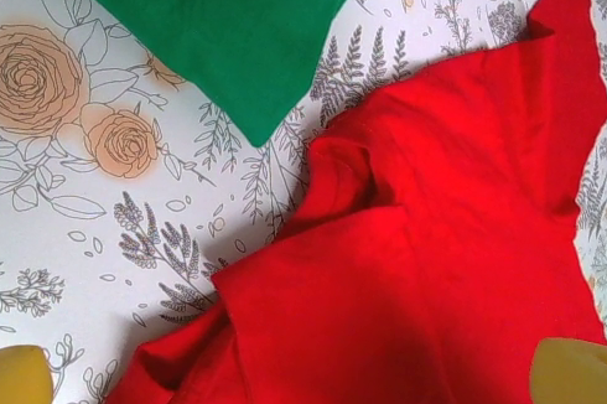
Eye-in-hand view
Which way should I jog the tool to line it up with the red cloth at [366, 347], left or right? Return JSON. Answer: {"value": "right"}
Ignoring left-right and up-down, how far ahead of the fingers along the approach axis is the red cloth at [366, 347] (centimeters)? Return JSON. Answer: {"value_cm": 12.7}
